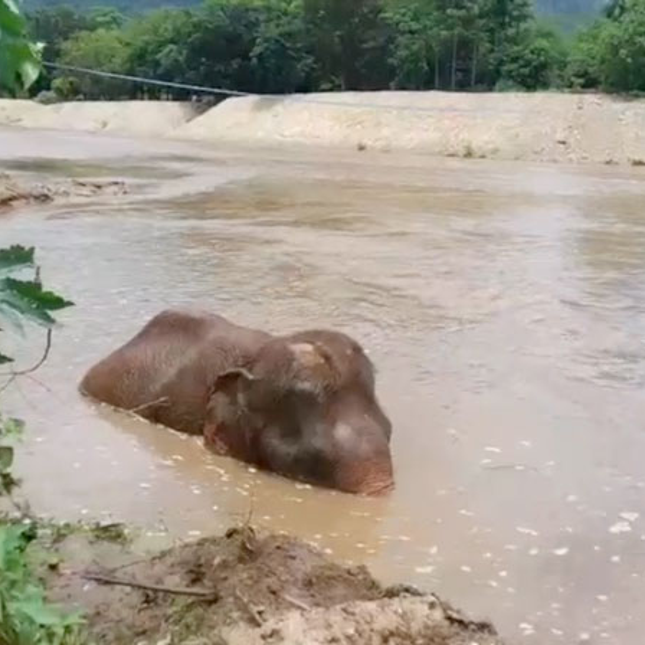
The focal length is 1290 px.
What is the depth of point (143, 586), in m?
3.500
